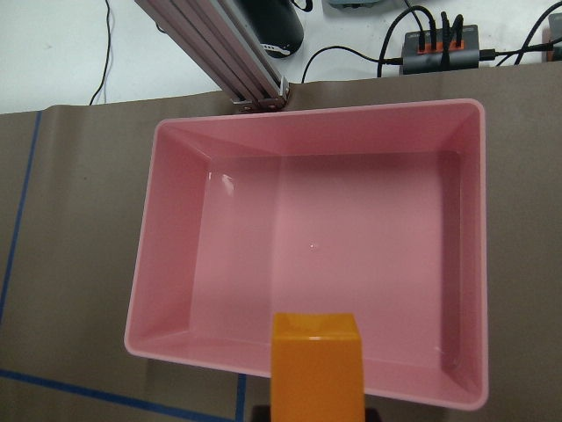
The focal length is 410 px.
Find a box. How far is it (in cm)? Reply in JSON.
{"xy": [307, 237], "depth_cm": 46.2}
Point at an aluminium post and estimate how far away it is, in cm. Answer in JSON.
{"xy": [229, 54], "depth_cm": 40.1}
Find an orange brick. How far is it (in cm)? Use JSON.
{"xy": [316, 370], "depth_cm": 13.8}
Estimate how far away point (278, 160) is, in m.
0.494
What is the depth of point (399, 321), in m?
0.413
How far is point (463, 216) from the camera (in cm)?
40.6
